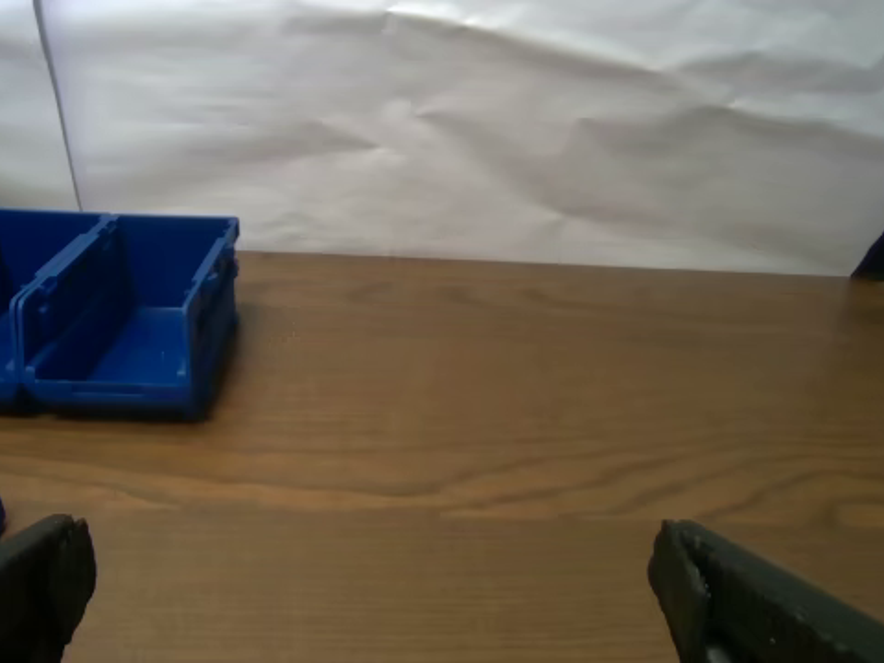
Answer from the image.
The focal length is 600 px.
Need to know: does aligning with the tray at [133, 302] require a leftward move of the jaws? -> Yes
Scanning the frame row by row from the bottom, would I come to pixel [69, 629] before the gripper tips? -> Yes
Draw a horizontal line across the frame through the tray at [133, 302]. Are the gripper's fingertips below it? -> Yes
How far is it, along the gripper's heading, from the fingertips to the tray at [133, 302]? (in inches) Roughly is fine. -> Roughly 12in
